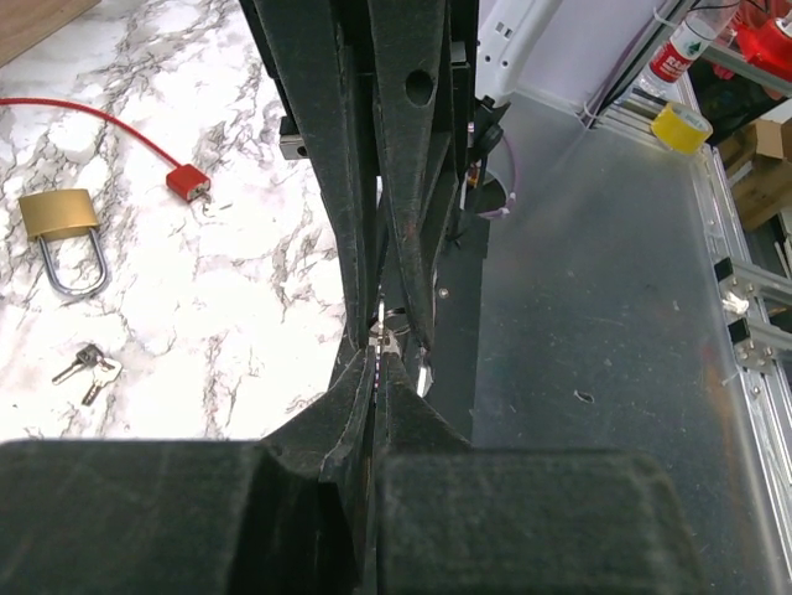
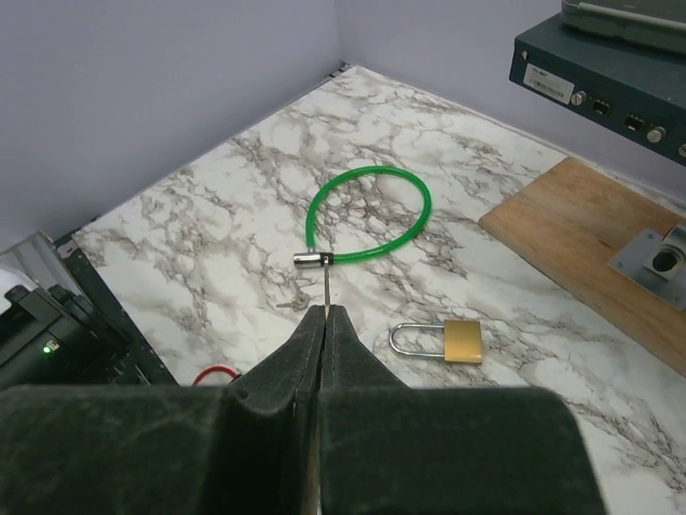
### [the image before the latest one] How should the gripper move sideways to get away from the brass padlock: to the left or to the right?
right

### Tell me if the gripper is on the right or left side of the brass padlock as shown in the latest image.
left

